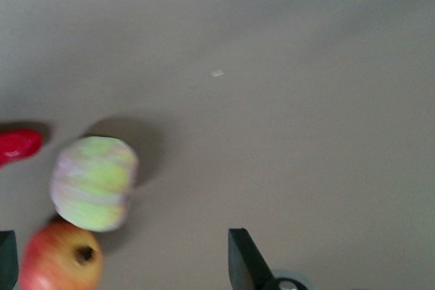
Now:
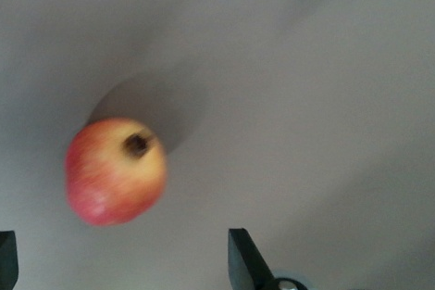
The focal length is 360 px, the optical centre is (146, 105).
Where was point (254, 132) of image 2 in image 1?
[180, 256]
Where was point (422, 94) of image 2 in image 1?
[309, 261]
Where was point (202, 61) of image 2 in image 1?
[155, 198]
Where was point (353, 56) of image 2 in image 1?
[264, 223]
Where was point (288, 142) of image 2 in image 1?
[204, 269]
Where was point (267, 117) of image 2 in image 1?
[193, 248]
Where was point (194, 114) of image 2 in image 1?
[139, 232]
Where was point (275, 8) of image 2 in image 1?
[216, 179]
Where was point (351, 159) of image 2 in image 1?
out of view
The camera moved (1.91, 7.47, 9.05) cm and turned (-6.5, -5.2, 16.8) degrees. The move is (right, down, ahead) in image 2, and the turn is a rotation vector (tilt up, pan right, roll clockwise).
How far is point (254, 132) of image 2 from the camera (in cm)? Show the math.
In image 1: (180, 256)
Lens distortion: small
With the camera's turn undone = (180, 256) rotated by (6.5, 5.2, -16.8) degrees = (247, 192)
Disparity in y = 192 - 132 = 60 px
Pixels from centre = 192 - 105 = 87 px
Depth = (focal length · move down - pixels from centre · move ahead) / disparity = (360 · 7.47 - 87 · 9.05) / 60 = (2689.2 - 787.35) / 60 = 1901.85 / 60 = 31.7 cm
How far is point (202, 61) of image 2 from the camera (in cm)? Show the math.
In image 1: (155, 198)
Lens distortion: small
With the camera's turn undone = (155, 198) rotated by (6.5, 5.2, -16.8) degrees = (207, 146)
Disparity in y = 146 - 61 = 85 px
Pixels from centre = 146 - 105 = 41 px
Depth = (focal length · move down - pixels from centre · move ahead) / disparity = (360 · 7.47 - 41 · 9.05) / 85 = (2689.2 - 371.05) / 85 = 2318.15 / 85 = 27.3 cm
